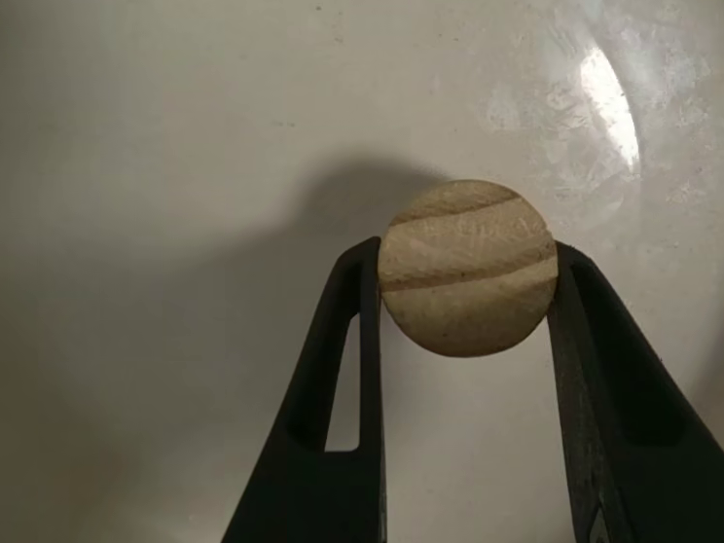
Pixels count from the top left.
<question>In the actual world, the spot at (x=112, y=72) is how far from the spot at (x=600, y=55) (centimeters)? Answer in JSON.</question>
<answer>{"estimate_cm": 10}</answer>
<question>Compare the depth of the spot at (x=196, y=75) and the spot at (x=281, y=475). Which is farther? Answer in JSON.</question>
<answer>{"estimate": "spot at (x=196, y=75)"}</answer>
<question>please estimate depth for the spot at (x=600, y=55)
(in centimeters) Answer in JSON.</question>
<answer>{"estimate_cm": 13}</answer>
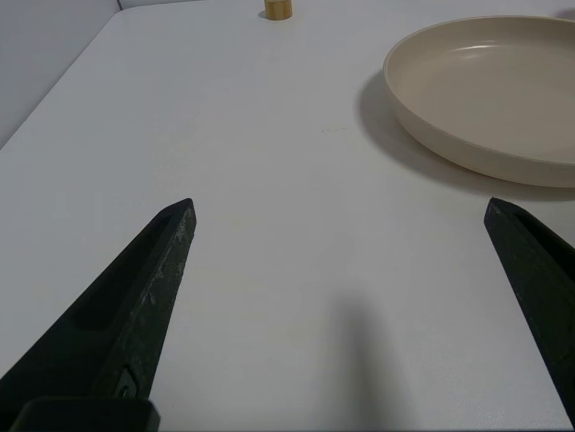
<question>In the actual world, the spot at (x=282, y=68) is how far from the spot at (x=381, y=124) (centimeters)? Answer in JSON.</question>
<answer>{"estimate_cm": 13}</answer>
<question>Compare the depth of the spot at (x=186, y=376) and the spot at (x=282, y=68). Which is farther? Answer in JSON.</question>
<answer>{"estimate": "spot at (x=282, y=68)"}</answer>
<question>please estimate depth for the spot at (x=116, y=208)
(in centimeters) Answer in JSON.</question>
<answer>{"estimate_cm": 27}</answer>
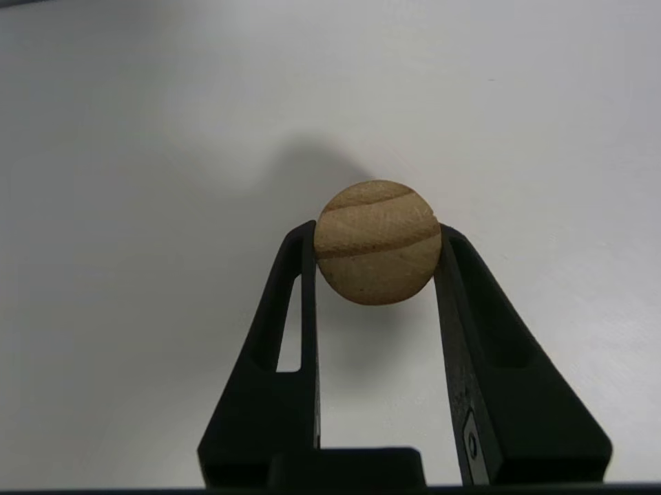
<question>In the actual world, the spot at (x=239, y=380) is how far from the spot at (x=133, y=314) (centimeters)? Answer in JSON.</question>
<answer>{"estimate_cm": 11}</answer>
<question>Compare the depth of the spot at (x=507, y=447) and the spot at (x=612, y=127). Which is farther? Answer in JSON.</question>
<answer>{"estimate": "spot at (x=612, y=127)"}</answer>
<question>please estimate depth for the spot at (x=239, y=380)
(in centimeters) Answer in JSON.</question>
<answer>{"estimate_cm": 8}</answer>
